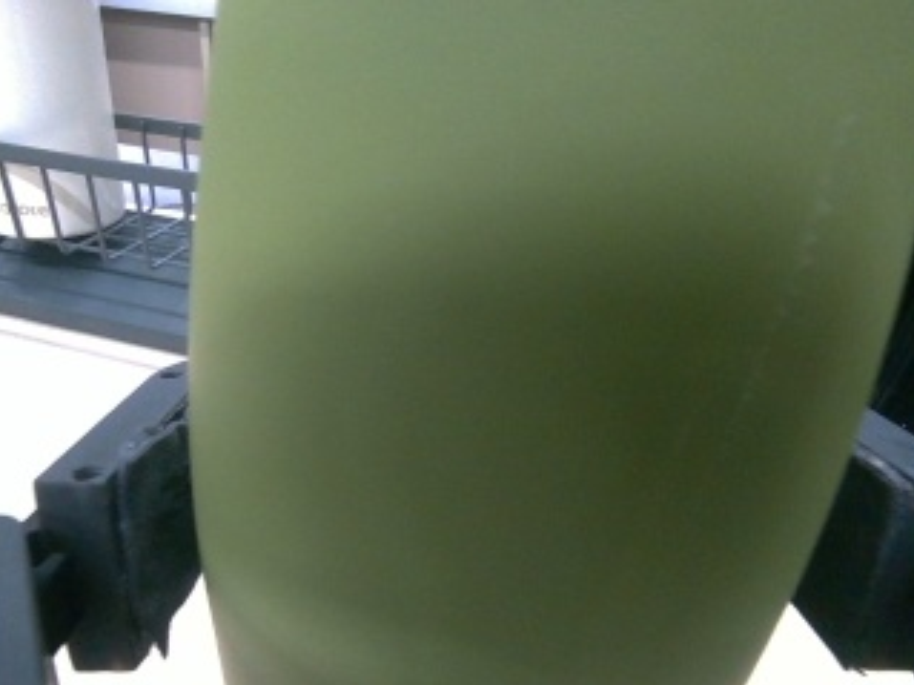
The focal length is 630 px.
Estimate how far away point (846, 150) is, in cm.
4.4
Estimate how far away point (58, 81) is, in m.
0.313
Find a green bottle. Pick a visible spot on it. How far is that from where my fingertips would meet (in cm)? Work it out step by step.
Where the fingertips would meet: pixel (463, 380), depth ≈ 11.2 cm
Green bottle: pixel (560, 207), depth ≈ 4.5 cm
Forward = object depth − fingertip depth = 4.5 − 11.2 = -6.7 cm
Right of the fingertips ≈ 0.2 cm
Down from the fingertips ≈ -1.6 cm
Total distance = √(forward² + right² + down²) = √((-6.7)² + 0.2² + (-1.6)²) = 6.9 cm
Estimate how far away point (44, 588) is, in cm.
6.2
